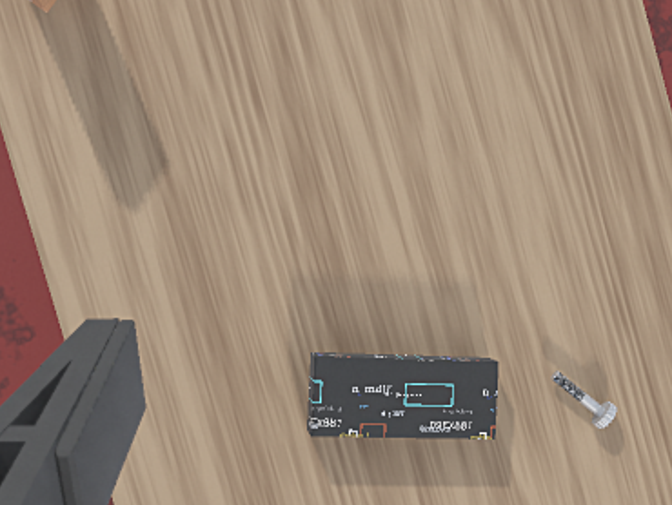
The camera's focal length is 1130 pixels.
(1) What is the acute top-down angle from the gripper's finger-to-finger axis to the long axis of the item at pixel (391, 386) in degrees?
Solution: 3
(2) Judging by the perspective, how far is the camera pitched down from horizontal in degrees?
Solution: 83
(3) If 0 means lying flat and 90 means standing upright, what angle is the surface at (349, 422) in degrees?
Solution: 0
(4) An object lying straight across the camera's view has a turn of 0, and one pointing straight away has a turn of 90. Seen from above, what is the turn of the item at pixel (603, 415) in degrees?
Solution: 39
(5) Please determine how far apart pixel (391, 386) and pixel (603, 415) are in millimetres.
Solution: 94
